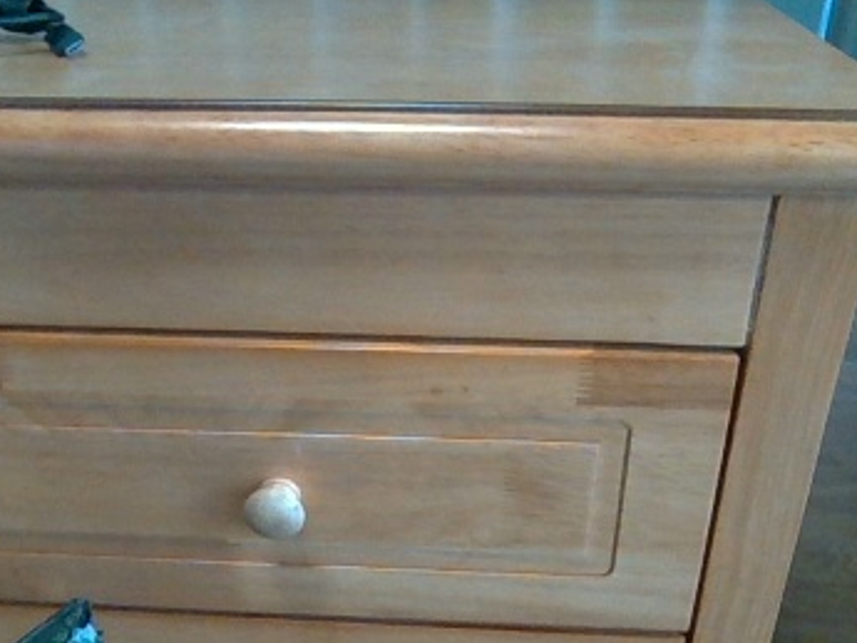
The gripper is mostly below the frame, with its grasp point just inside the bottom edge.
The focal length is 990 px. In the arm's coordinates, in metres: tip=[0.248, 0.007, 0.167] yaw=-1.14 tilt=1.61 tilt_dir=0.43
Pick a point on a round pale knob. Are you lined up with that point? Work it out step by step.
Round pale knob: at (274, 510)
Going straight down, the gripper lands: below the image
Error right in the image ~ -0.067 m
Error up in the image ~ 0.263 m
Image right, in the arm's axes = (cos(yaw), sin(yaw)) = (cos(-1.14), sin(-1.14)) = (0.418, -0.909)
Image up, in the arm's axes = (-sin(yaw), cos(yaw)) = (0.909, 0.418)
Move = error right * image right + error up * image up = -0.067 * (0.418, -0.909) + 0.263 * (0.909, 0.418) = (0.211, 0.171) m
Goal = tip + move = (0.248, 0.007) + (0.211, 0.171) = (0.459, 0.178) m
Length of the move = sqrt(0.211**2 + 0.171**2) = 0.272 m
Lined up (within 0.02 m)? 0.272 >= 0.02, so no
